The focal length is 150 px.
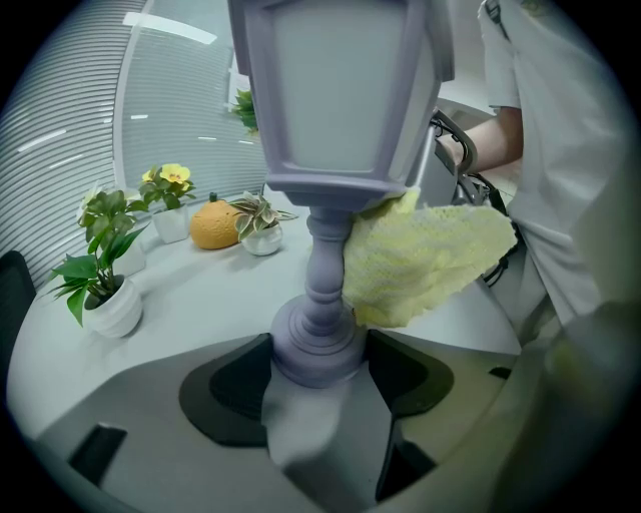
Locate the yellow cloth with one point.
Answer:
(421, 262)

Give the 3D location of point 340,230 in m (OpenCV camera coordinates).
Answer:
(0.008, -0.010, 0.058)

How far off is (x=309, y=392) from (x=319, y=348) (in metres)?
0.03

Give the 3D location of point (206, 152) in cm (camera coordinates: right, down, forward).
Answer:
(-56.4, -52.1, 55.3)

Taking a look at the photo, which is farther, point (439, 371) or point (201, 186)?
point (201, 186)

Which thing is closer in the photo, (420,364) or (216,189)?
(420,364)

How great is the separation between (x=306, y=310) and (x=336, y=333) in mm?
34

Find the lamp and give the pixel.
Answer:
[341,100]

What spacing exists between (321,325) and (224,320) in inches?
3.75

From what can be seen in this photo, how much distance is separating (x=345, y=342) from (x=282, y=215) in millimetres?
338

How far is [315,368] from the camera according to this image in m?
0.07

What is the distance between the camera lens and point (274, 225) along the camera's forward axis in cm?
19.9

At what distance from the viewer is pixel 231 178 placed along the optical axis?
29.08 inches

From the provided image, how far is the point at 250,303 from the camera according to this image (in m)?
0.14

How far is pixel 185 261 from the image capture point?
18.9 centimetres

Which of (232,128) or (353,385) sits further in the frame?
(232,128)

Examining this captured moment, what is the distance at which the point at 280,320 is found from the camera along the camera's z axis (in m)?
0.10

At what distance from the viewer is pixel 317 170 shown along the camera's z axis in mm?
38

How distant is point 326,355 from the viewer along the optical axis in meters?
0.09
